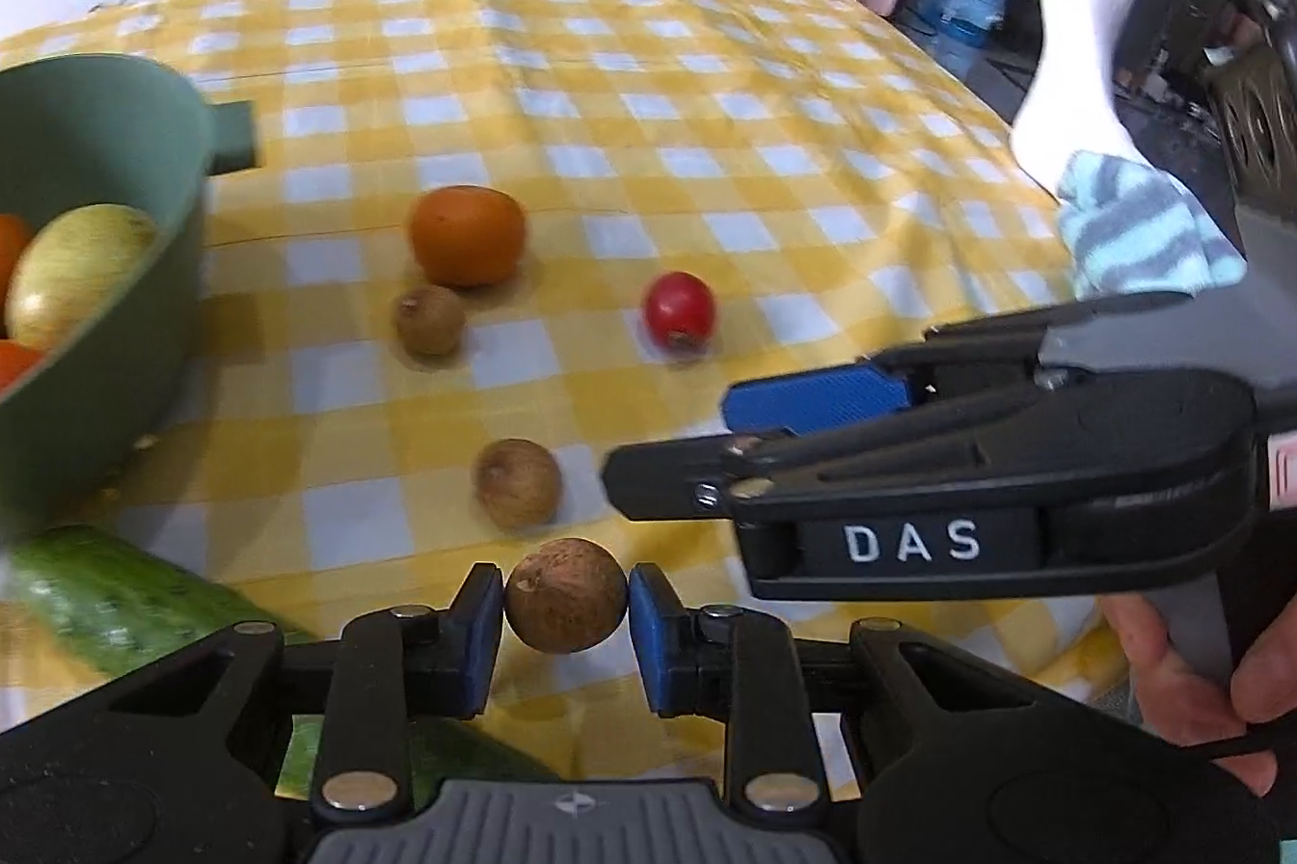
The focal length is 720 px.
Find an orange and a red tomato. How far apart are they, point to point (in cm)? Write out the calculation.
Orange: at (465, 229), depth ≈ 24.8 cm
Red tomato: at (679, 304), depth ≈ 25.7 cm
Gap across the image ≈ 8.1 cm
Depth gap = 25.7 - 24.8 = 0.9 cm
Total distance = sqrt(gap across the image^2 + depth gap^2) = sqrt(8.1^2 + 0.9^2) = 8.1 cm
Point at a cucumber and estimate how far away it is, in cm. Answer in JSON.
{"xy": [117, 604], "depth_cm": 14.3}
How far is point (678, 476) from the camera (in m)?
0.158
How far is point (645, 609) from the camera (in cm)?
12.6
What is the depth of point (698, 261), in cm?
30.4
